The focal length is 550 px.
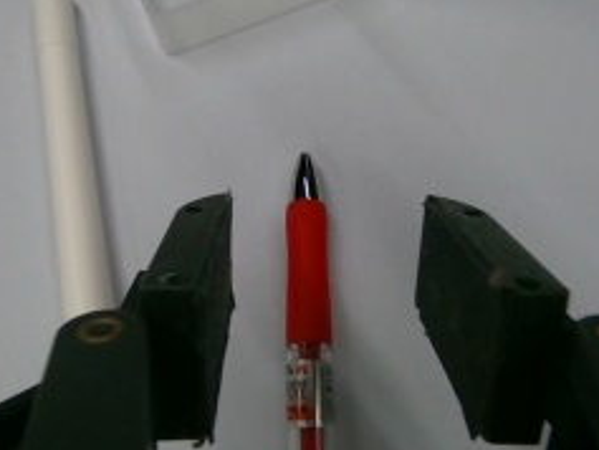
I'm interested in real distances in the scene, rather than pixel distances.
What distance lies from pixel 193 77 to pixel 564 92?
0.391 feet

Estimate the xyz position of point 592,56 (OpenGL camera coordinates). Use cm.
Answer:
(9.5, 5.5, -18.0)

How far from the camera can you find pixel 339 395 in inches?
5.77

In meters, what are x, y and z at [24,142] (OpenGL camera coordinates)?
(-0.088, 0.026, -0.170)

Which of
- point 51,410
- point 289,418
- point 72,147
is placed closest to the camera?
point 51,410

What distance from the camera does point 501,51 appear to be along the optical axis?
0.181 m

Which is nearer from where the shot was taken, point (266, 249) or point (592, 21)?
point (266, 249)

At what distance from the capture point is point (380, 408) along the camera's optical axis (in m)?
0.146

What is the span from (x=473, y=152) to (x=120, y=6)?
0.130 metres

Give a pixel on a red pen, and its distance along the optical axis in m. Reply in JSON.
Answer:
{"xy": [309, 274], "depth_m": 0.149}

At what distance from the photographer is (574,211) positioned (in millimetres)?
163

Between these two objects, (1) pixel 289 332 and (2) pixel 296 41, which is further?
(2) pixel 296 41

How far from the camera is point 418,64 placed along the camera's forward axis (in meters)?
0.179

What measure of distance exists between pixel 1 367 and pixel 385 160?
0.124 m

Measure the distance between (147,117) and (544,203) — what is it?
12.4 centimetres

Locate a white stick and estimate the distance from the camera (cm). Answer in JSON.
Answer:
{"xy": [69, 147], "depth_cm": 16.1}

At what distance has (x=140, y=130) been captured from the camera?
0.171 meters

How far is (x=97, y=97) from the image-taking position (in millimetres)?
175

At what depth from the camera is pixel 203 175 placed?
6.52 inches
